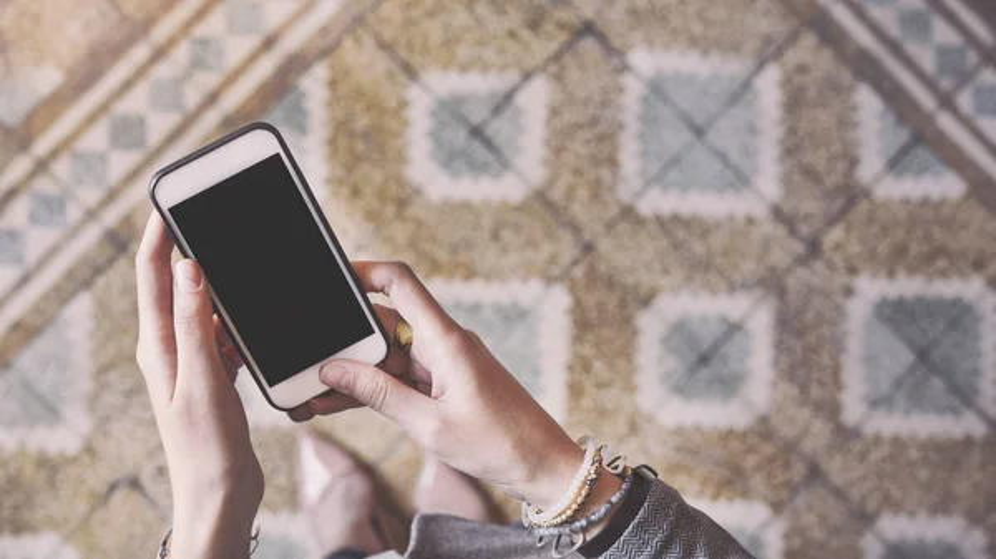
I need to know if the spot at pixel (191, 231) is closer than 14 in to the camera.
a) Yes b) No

b)

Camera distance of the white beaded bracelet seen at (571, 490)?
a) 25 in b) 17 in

a)

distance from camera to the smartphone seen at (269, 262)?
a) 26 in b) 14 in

a)

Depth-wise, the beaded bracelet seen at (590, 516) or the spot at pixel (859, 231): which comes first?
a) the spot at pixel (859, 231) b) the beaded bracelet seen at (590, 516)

b)

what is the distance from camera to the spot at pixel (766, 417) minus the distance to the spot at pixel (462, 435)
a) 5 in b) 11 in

b)

